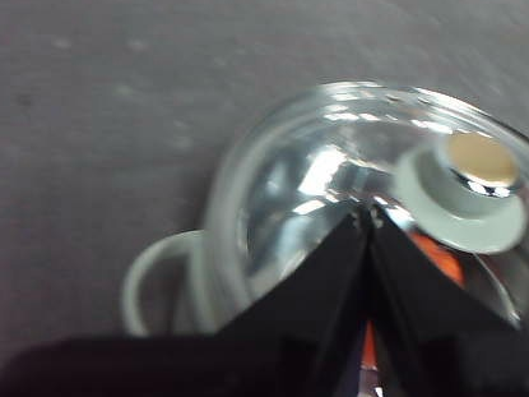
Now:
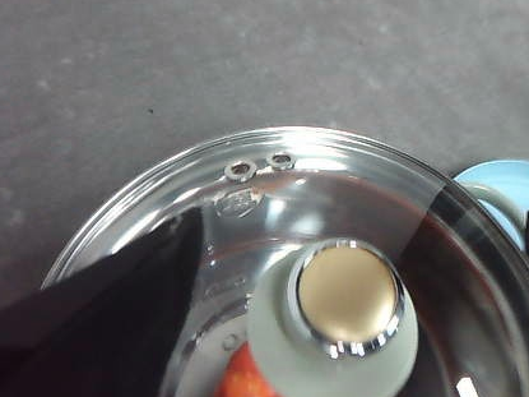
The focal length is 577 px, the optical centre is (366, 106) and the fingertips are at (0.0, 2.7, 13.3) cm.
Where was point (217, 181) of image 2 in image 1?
[375, 106]
